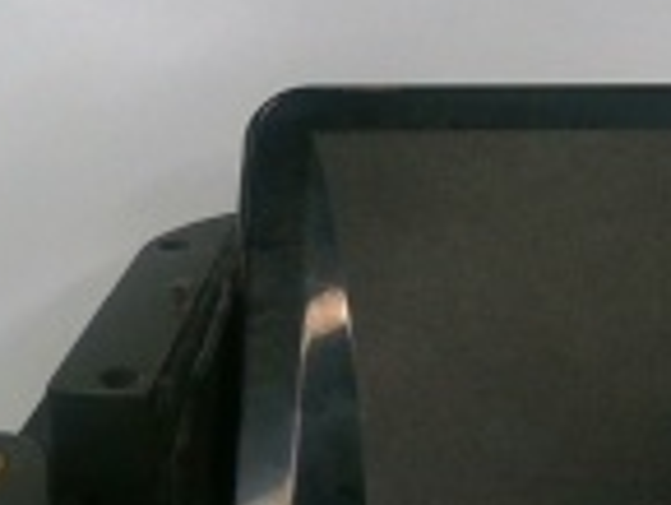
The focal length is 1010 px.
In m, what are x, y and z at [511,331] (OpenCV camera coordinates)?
(0.015, 0.007, 0.085)

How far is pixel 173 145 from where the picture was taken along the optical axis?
13.1 cm

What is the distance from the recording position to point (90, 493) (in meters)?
0.073

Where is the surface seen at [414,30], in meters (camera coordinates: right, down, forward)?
(0.011, -0.031, 0.140)

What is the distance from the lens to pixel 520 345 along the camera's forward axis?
85mm

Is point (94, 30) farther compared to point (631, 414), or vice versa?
point (94, 30)

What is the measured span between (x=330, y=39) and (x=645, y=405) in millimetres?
76

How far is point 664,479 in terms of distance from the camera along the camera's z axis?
0.078m

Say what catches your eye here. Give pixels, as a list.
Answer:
- eraser [506, 470]

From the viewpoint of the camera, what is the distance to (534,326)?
0.280 feet

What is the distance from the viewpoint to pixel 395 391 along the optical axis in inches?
3.28

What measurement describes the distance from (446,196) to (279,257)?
0.053ft

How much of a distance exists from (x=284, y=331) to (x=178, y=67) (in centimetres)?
6.2

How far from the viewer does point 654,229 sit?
89 mm

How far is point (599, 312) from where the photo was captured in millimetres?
86

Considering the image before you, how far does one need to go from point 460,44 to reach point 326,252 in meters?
0.059
